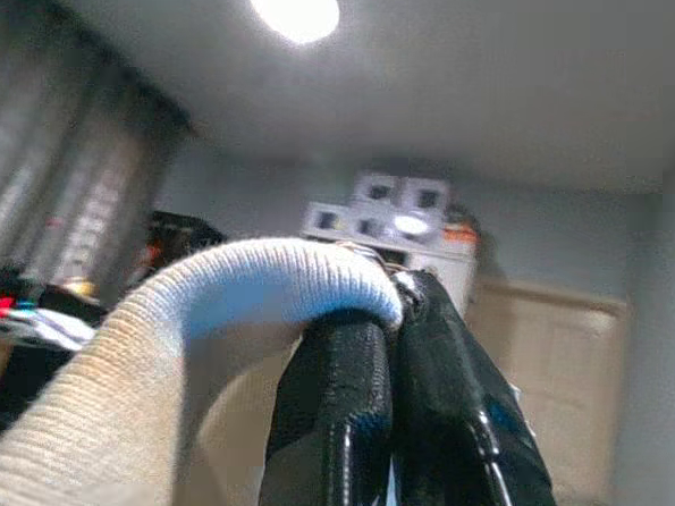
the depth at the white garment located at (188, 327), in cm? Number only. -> 7.2
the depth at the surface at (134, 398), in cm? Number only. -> 6.4
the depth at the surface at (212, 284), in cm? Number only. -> 7.3
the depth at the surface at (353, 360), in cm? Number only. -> 6.3
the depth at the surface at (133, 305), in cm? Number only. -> 7.0
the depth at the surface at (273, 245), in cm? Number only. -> 7.6
